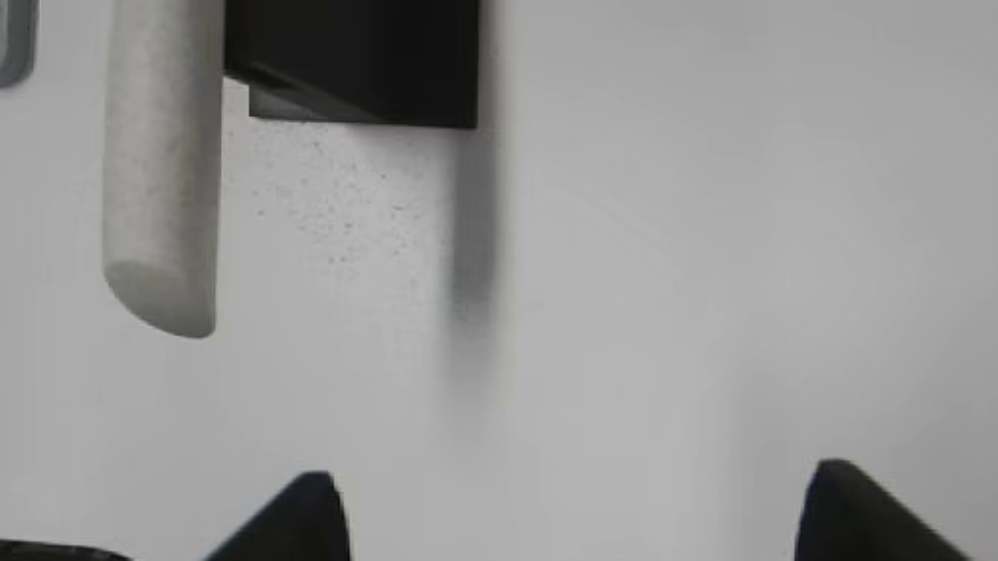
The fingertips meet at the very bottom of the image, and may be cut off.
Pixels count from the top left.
For the fingers to line up with the handle @ 161,160, the hand should shift 0.079 meters left.
The remaining forward travel before the fingers are even with the handle @ 161,160 is 0.091 meters.
